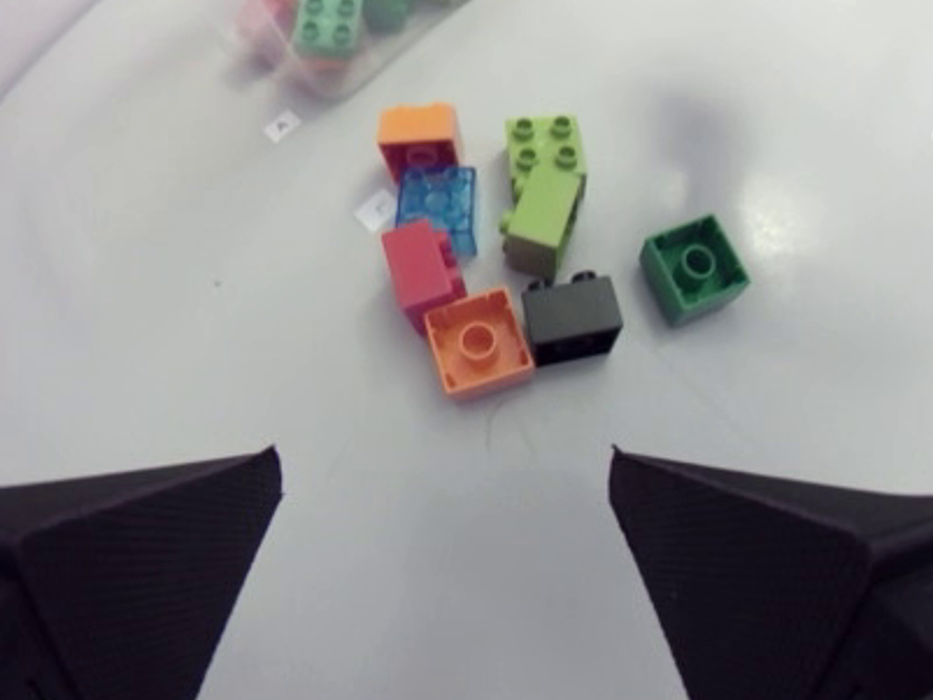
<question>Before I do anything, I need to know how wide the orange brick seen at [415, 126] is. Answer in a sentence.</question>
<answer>The real width of the orange brick seen at [415, 126] is roughly 33 millimetres.</answer>
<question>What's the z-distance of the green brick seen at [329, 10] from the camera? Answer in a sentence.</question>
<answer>The distance from the camera to the green brick seen at [329, 10] is 203 millimetres.</answer>
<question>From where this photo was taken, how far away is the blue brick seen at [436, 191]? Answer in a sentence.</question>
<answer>By my estimate, the blue brick seen at [436, 191] is 208 millimetres from the camera.</answer>
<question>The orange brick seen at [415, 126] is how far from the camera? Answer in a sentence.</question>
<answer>From the viewpoint of this photo, the orange brick seen at [415, 126] is 205 millimetres away.</answer>
